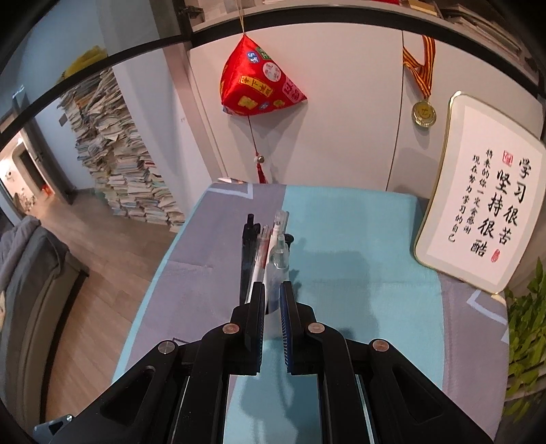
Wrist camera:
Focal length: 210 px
Query: Checking: how far is pixel (330, 291) from my camera right now?
Result: 25.0 cm.
Query: So how far away from us is pixel (208, 181) in this picture?
Result: 66.0 cm.
Query: what is distance between pixel (330, 291) and pixel (208, 181)
Result: 55.3 cm.
Query: For this image, determine the depth of pixel (385, 72).
Result: 30.5 cm.
Query: What is the depth value of pixel (378, 172)?
Result: 52.2 cm.
Query: which is nearer, pixel (281, 63) or pixel (217, 312)
Result: Pixel (217, 312).
Query: Work out how far pixel (410, 256) is from the camera's viewpoint.
Result: 25.5 cm.
